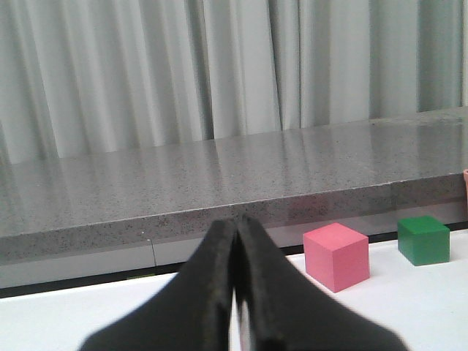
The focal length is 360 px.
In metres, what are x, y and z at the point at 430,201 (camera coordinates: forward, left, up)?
(0.565, -0.307, -0.065)

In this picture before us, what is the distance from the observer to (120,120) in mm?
1178

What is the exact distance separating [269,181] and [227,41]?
668 millimetres

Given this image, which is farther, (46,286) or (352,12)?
(352,12)

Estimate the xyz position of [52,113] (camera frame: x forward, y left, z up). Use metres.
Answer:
(1.144, 0.574, 0.146)

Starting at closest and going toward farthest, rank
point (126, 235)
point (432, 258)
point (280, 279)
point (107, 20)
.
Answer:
point (280, 279) < point (432, 258) < point (126, 235) < point (107, 20)

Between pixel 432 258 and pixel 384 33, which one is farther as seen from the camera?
pixel 384 33

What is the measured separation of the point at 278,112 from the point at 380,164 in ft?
1.857

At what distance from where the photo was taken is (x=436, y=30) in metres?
1.178

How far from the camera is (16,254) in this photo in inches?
21.46

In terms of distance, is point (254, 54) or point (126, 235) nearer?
point (126, 235)

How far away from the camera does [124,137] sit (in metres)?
1.193

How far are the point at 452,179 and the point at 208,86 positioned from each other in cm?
78.9

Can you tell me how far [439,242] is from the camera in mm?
491

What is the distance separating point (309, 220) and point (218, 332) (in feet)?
1.685

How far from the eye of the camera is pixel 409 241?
502 millimetres

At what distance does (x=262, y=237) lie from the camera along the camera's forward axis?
0.341 ft

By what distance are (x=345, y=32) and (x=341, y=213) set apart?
79.1cm

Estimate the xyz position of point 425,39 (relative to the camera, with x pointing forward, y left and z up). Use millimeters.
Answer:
(1169, -616, 388)

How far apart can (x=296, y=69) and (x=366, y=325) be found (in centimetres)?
114.7

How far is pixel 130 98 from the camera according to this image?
3.893 ft

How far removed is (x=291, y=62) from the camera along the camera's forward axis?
1142 millimetres

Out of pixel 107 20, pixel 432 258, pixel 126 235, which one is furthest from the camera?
pixel 107 20
